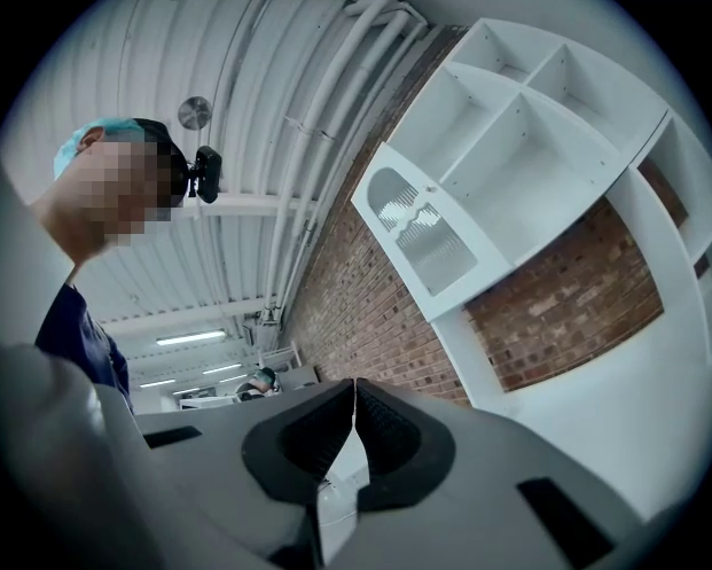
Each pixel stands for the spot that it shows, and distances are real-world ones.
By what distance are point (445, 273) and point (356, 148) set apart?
3.996 ft

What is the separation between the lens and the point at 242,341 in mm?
3747

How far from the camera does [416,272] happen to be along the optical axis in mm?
562

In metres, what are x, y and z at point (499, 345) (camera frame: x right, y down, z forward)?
(0.616, 0.256, 0.594)

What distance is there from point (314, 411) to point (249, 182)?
1853mm

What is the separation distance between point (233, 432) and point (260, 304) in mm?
3254

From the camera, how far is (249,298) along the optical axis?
8.985 feet

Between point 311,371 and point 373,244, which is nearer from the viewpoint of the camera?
point 373,244

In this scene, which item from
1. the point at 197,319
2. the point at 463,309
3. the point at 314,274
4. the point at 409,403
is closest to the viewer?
the point at 409,403

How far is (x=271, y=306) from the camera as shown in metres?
2.479

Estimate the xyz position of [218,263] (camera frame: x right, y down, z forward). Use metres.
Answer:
(-1.715, -0.286, 1.836)

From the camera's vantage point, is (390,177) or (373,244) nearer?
(390,177)

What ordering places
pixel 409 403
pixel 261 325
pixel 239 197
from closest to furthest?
pixel 409 403 → pixel 239 197 → pixel 261 325

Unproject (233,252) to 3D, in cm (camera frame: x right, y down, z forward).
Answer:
(-148.8, -40.2, 184.7)

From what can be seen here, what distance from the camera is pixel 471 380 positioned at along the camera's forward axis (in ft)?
1.523

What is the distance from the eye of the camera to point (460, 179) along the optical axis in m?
0.462

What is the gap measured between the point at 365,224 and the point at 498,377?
119.0 centimetres

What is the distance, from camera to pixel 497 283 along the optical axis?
0.599 meters

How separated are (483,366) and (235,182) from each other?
2.085 meters

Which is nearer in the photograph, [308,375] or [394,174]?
[394,174]

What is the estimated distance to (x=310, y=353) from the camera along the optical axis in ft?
7.784

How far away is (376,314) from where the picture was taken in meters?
1.202

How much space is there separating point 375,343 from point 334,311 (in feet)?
1.905
